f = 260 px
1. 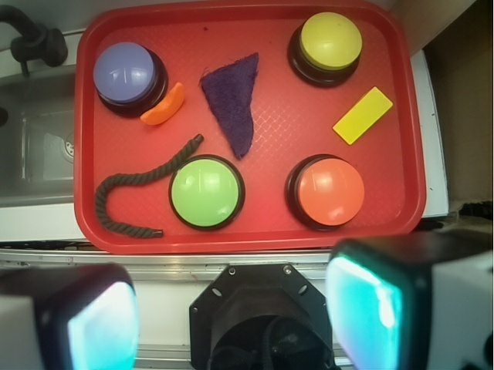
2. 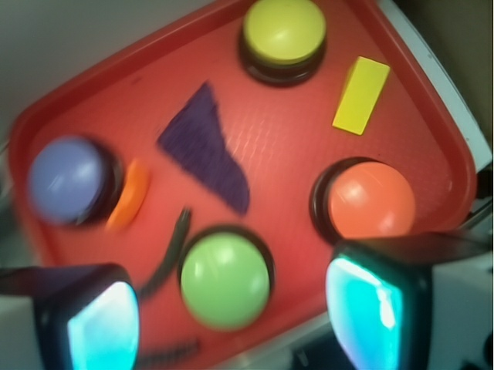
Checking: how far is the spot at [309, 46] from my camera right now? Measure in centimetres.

21.8 centimetres

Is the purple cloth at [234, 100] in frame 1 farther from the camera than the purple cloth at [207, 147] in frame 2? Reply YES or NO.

YES

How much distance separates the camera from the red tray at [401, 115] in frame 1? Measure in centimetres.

30.4 centimetres

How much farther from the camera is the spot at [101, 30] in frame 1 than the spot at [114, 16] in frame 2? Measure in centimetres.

5.7 centimetres

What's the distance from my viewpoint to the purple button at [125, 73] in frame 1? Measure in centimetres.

26.7 centimetres

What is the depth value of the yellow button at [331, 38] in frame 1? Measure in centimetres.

27.6 centimetres

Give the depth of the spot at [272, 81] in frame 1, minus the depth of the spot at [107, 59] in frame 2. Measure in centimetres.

6.0 centimetres

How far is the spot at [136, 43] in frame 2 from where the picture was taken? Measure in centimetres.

25.3 centimetres

